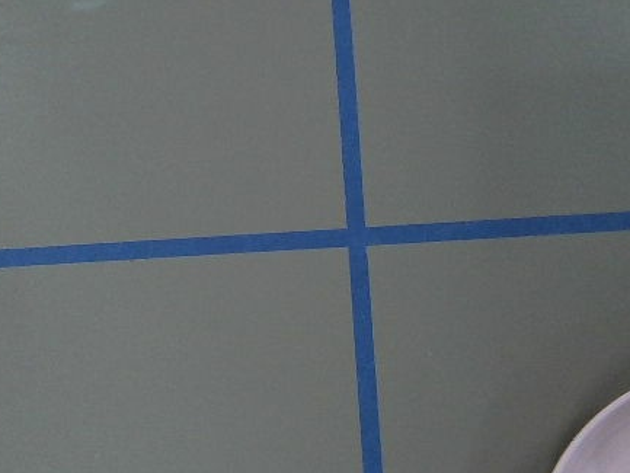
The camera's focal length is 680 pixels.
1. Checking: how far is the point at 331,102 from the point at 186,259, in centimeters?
11.7 cm
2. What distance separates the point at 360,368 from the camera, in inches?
14.2 in
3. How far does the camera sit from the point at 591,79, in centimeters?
38.0 cm
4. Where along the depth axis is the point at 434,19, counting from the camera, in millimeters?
381 mm
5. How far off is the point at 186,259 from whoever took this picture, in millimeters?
364 mm
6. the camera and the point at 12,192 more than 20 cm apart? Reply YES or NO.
YES
